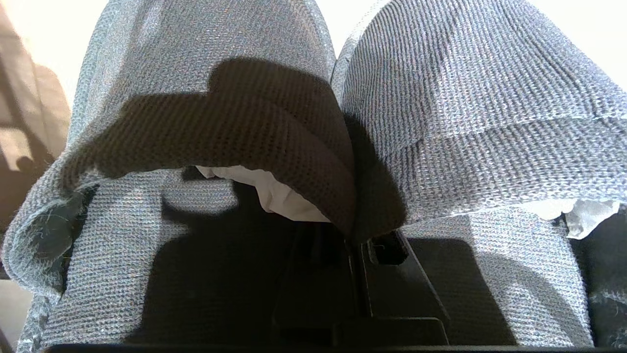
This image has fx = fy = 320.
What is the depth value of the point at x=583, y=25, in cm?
roughly 39.9 centimetres
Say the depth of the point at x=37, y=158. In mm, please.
roughly 472 millimetres
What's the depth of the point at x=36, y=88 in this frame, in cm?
roughly 43.5 centimetres
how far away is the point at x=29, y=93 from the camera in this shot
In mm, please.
roughly 438 millimetres
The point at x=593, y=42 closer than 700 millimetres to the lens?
yes
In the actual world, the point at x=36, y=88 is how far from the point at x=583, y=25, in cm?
roughly 73.0 centimetres
